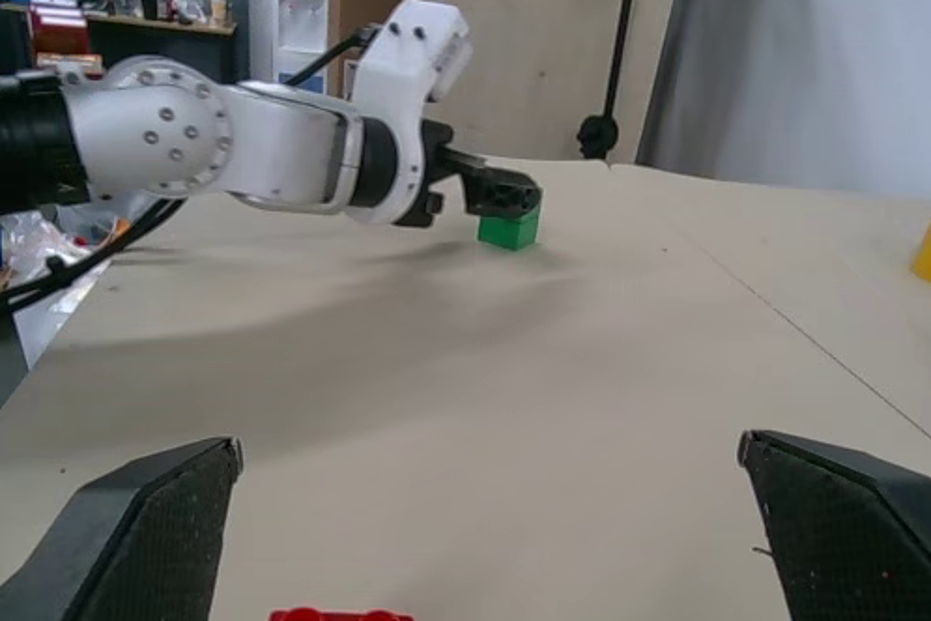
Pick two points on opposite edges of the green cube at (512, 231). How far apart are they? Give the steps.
Physical size ≈ 4.2 cm
Edges: (479, 238), (537, 226)
Size in the image = sqrt((537 - 479)^2 + (238 - 226)^2) = 59 px
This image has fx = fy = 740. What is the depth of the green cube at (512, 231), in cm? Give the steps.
Distance = focal length * physical size / size in the image = 740 * 4.2 / 59 = 52.7 cm
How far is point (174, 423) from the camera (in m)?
0.284
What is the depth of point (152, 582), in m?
0.073
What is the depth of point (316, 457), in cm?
27.4
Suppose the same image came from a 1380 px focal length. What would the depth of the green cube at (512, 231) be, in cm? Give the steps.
Distance = focal length * physical size / size in the image = 1380 * 4.2 / 59 = 98.2 cm
